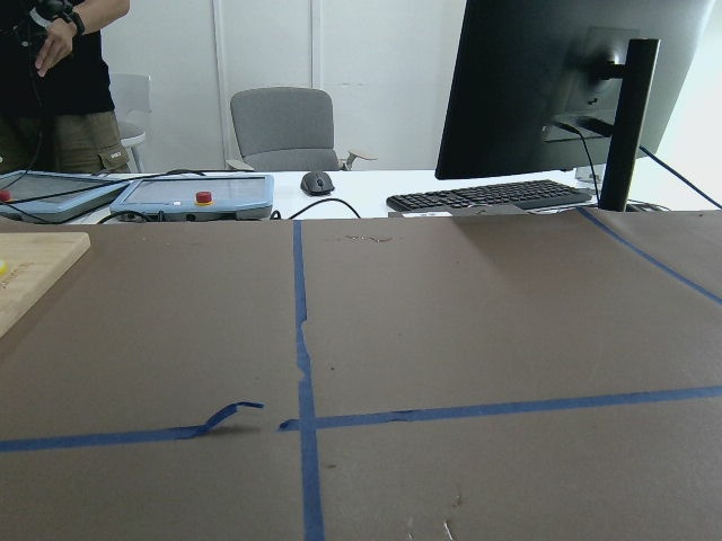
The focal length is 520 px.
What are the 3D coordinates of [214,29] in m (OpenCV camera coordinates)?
(-0.645, -1.047, 2.280)

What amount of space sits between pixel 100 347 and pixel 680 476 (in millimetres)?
404

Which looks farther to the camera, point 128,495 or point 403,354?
point 403,354

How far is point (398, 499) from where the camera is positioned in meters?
0.278

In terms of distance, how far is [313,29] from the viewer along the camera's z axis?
234.1 centimetres

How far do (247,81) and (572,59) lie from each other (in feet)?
6.296

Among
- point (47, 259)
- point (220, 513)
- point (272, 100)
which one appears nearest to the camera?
point (220, 513)

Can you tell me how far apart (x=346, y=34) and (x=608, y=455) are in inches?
93.93

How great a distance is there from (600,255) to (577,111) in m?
0.314

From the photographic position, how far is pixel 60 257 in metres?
0.515

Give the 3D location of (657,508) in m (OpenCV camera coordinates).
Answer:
(0.157, 0.128, 0.276)

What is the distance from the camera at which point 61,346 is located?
0.402 m

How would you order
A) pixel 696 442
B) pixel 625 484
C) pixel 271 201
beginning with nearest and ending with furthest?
pixel 625 484, pixel 696 442, pixel 271 201

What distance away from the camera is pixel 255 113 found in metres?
2.057

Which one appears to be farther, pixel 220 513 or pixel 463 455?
pixel 463 455

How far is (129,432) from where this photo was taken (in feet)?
1.049

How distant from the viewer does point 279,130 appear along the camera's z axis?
2.121 meters

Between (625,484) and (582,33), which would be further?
(582,33)

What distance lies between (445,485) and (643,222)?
573 millimetres

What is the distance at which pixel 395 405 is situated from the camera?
350 millimetres

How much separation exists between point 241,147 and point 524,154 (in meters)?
1.503

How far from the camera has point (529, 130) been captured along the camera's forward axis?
2.575 feet

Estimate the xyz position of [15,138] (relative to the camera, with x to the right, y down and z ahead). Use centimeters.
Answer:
(-96.2, -36.3, 144.0)
